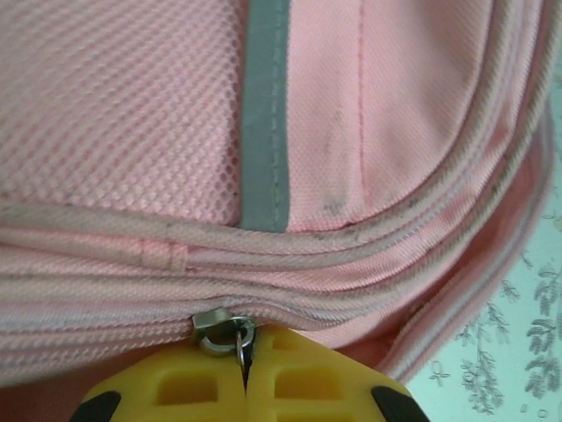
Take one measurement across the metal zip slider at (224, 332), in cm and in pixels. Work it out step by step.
Actual span ≈ 1.3 cm
Edges: (200, 312), (252, 355)
Apparent span = √((252 - 200)² + (355 - 312)²) = 67 px
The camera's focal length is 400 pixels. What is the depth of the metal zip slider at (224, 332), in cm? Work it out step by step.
Distance = focal length · actual span / apparent span = 400 · 1.3 / 67 = 7.8 cm
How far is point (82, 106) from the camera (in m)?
0.06
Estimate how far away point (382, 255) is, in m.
0.09
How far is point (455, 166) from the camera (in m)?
0.09
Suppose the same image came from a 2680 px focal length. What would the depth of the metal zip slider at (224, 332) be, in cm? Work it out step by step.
Distance = focal length · actual span / apparent span = 2680 · 1.3 / 67 = 52.0 cm
